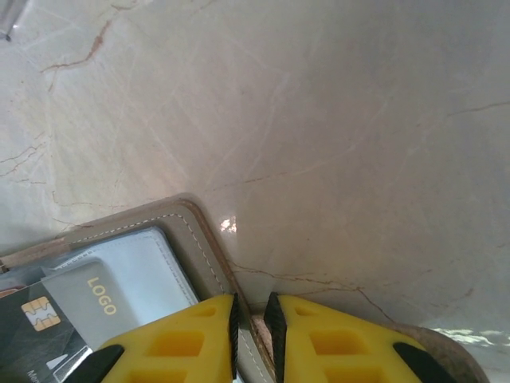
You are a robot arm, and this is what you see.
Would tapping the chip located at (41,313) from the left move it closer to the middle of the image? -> yes
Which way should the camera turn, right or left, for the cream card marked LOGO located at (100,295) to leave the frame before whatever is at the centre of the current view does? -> right
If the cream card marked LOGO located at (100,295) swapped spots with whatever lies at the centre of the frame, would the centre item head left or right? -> left
